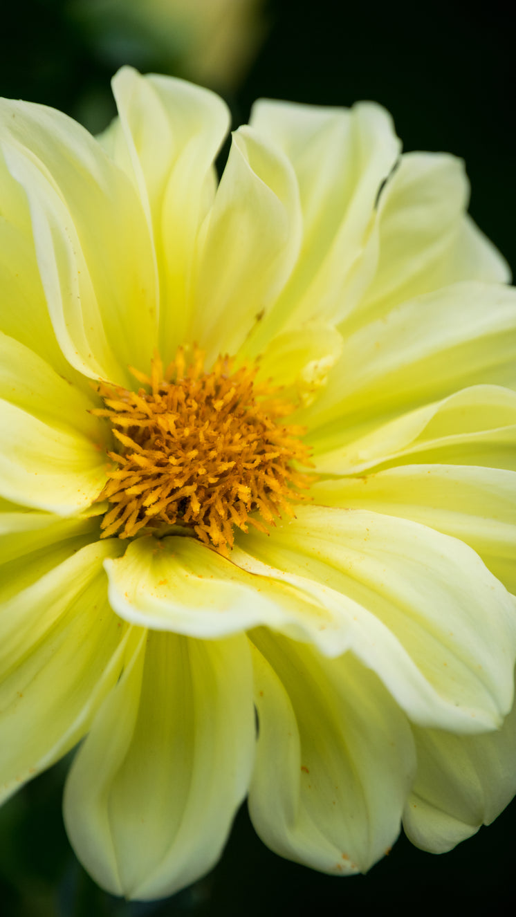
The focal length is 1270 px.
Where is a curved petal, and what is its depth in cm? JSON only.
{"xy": [169, 174], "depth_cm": 13.6}
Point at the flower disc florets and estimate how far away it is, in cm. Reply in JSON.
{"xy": [200, 452], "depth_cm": 13.1}
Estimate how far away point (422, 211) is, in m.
0.148
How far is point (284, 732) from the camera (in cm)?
11.9
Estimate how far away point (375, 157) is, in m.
0.141
